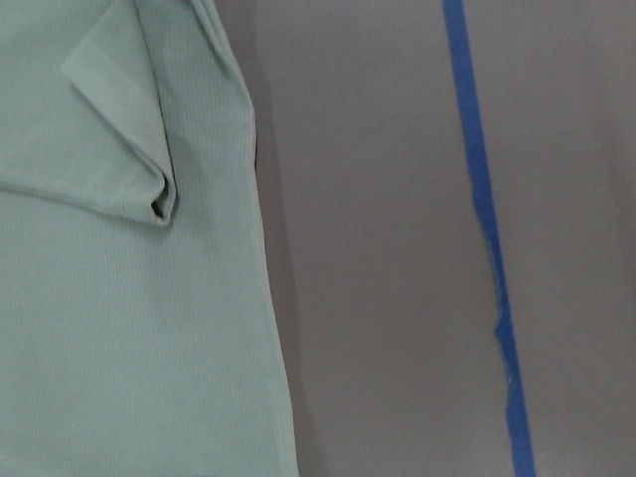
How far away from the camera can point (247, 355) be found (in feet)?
0.796

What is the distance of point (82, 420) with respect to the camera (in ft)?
0.845

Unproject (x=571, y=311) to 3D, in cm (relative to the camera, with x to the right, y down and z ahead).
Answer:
(12.3, 3.6, 22.4)

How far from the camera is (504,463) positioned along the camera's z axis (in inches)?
9.04

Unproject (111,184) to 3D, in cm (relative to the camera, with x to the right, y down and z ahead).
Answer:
(-11.5, -2.9, 25.4)

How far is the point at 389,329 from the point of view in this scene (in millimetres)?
237

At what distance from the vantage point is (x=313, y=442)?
0.800ft

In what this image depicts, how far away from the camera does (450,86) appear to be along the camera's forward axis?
232 millimetres

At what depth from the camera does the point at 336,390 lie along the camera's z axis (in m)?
0.242

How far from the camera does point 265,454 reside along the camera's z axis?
240 millimetres

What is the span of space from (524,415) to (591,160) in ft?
0.426

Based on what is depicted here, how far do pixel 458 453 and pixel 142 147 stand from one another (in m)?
0.230

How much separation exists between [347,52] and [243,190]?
90mm

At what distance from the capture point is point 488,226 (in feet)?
0.754

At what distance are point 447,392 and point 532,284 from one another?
6.8 cm

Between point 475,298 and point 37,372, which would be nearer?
point 475,298

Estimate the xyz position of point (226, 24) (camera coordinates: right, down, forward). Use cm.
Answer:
(-5.1, -11.6, 24.9)

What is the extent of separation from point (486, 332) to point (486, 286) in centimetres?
2.3

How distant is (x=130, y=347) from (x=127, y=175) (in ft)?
0.311

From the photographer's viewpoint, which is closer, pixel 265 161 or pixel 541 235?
pixel 541 235
